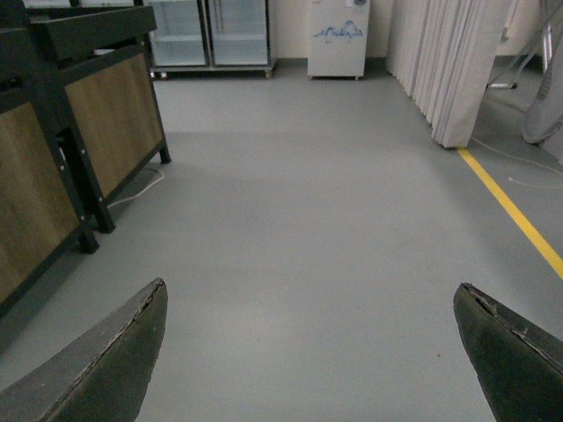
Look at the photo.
Prompt: quick check: pixel (131, 352) or pixel (35, 98) closer to cam?
A) pixel (35, 98)
B) pixel (131, 352)
Response: B) pixel (131, 352)

Prompt: If I'm looking through this camera, how far away is pixel (542, 394)?
A) 3 inches
B) 2 inches
C) 4 inches
Response: A) 3 inches

Prompt: Which of pixel (100, 200) and pixel (22, 277) is the camera farther from?
A) pixel (22, 277)
B) pixel (100, 200)
Response: B) pixel (100, 200)

Prompt: depth from camera for pixel (34, 133)
A) 28 inches
B) 40 inches
Response: B) 40 inches

Prompt: Pixel (542, 394) and pixel (35, 98): distance?
A) 6 inches
B) 25 inches
C) 50 inches
D) 13 inches
Response: C) 50 inches

Prompt: distance from pixel (22, 277) to pixel (34, 133)?
A) 35 inches
B) 16 inches
C) 8 inches
Response: B) 16 inches

Prompt: Camera-to-pixel (513, 396) range?
A) 2 inches
B) 3 inches
Response: B) 3 inches

